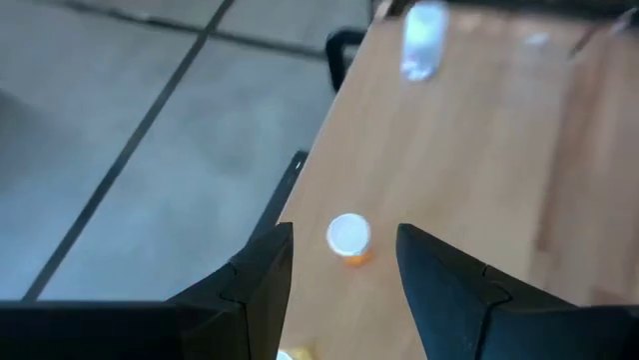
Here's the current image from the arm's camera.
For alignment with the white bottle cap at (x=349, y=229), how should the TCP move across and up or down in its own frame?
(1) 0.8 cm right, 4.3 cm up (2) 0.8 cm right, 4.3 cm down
(2)

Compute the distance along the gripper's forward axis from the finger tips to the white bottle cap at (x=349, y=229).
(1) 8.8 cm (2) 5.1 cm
(1)

